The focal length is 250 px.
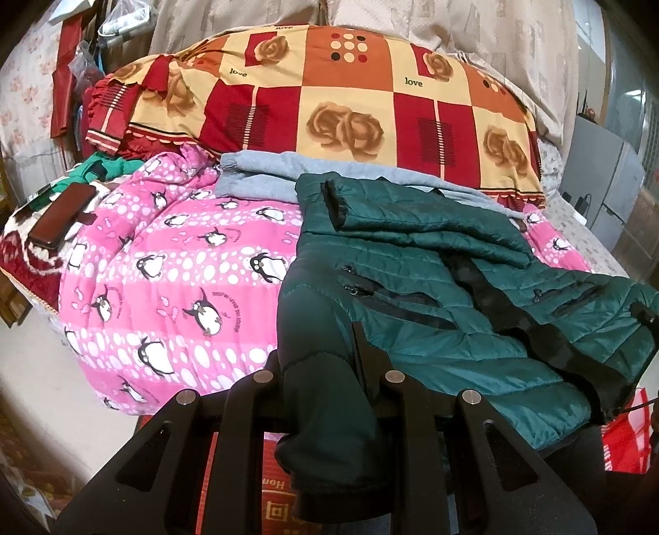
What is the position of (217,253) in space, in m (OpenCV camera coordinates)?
(-0.149, -0.022, 0.325)

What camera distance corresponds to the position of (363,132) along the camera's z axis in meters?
0.597

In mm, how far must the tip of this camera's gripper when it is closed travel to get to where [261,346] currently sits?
151

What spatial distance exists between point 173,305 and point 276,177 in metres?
0.383

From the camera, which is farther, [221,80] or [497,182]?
[497,182]

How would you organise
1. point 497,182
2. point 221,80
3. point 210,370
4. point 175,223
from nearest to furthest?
1. point 210,370
2. point 175,223
3. point 221,80
4. point 497,182

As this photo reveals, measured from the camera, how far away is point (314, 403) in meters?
0.070

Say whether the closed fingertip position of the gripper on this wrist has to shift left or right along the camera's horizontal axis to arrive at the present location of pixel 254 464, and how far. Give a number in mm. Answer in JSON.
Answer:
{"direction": "left", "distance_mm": 18}

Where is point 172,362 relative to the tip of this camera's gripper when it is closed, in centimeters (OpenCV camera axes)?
(-17.6, 7.2, 10.8)

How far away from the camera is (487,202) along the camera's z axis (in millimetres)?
597

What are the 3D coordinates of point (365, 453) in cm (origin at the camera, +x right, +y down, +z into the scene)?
(1.2, 5.4, 5.9)

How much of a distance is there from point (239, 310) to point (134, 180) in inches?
15.40

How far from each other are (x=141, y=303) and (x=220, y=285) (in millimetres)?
114

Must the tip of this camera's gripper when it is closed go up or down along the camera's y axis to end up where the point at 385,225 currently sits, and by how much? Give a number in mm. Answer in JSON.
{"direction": "up", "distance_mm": 86}

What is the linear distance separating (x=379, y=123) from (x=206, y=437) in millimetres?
717

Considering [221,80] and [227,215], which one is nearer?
[227,215]

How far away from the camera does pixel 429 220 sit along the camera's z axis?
298mm

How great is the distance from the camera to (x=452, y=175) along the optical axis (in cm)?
62.1

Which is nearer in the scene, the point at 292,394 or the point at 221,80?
the point at 292,394

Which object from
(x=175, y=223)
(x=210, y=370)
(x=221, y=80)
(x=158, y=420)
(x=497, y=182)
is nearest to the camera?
(x=158, y=420)

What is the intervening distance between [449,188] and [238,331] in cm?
61.9

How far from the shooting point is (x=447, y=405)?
68mm

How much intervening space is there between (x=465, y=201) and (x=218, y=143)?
0.665m

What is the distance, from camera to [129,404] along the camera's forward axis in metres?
0.245

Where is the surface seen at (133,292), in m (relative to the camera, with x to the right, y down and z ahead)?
(-0.257, 0.031, 0.266)

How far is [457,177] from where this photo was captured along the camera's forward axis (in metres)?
0.622

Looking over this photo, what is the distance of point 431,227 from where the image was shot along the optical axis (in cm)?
30.0
